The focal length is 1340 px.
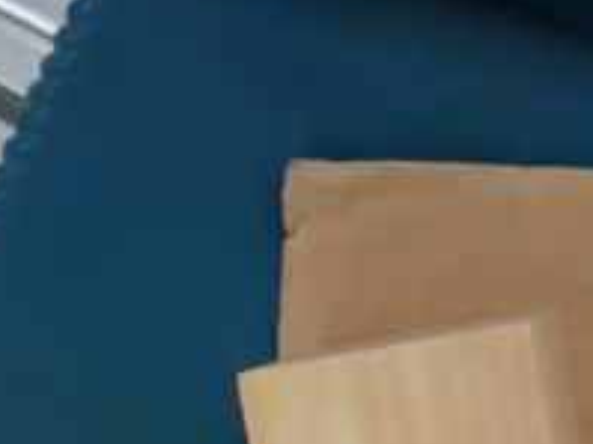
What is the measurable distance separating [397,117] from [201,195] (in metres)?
0.052

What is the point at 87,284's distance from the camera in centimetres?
34.2

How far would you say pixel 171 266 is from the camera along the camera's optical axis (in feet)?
1.104

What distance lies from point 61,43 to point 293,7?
0.060m

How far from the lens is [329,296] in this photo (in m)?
0.323

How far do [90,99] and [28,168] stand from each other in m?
0.024

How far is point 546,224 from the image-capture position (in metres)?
0.310

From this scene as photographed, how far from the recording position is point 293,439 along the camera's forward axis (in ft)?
0.724

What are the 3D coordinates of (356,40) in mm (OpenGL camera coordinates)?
(14, 44, -326)

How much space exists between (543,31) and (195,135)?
89 millimetres

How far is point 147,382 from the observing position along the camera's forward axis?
1.106ft

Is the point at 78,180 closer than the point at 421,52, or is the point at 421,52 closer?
the point at 421,52

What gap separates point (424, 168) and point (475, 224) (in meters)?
0.018

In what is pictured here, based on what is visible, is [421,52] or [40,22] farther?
[40,22]

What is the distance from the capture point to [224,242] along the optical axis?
0.333 metres

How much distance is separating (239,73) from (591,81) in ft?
0.280

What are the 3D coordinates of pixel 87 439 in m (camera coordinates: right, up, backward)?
(-0.052, -0.054, -0.341)

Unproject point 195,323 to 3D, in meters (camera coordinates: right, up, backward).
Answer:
(-0.025, -0.025, -0.334)

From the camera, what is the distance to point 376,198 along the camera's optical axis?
1.052 feet

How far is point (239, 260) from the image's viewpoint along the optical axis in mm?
332
